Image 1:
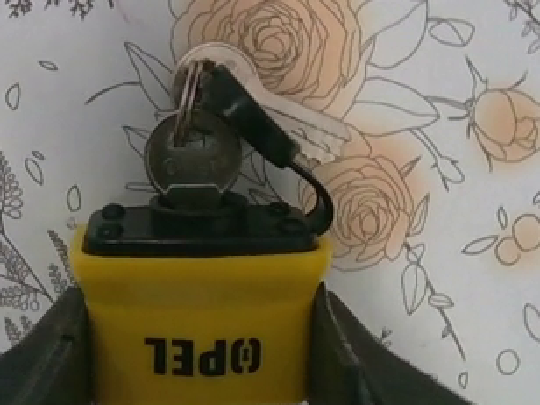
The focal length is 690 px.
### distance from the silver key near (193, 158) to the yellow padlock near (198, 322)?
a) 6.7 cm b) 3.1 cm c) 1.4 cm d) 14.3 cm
b)

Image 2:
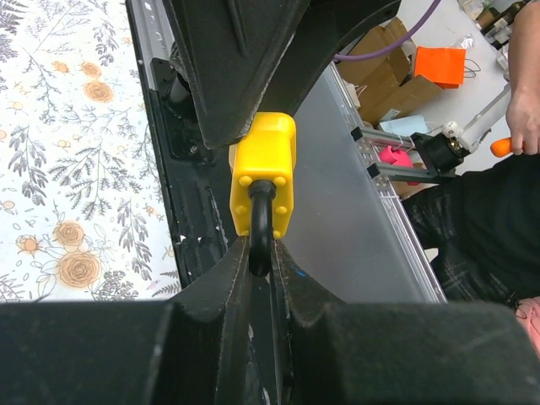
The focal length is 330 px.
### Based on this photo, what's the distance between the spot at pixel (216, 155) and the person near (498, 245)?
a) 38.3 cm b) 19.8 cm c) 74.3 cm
c)

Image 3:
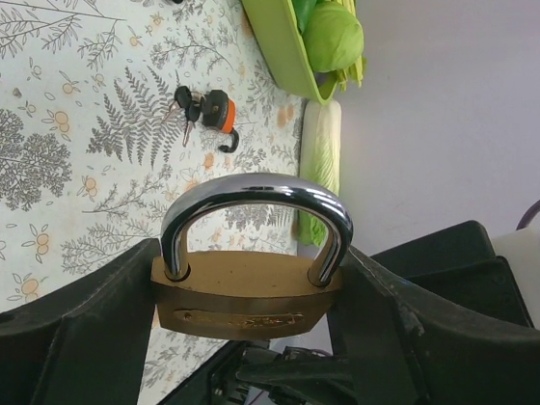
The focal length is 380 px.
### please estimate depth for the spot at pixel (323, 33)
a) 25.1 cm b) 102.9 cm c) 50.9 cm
c)

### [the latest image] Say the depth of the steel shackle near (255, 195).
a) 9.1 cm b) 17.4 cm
a)

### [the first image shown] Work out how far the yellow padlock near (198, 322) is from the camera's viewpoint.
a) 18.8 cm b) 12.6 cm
b)

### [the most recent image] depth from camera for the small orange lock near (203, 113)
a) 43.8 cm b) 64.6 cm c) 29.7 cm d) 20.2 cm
a)

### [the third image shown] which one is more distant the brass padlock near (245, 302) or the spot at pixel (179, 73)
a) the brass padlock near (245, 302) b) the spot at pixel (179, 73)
b)

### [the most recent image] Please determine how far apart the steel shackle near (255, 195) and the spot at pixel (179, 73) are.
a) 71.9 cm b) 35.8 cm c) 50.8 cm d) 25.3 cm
b)

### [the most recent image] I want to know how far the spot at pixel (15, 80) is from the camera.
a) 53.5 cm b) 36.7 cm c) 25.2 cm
c)

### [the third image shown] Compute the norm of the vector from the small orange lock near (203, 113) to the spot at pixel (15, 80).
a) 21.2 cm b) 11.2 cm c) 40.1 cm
a)

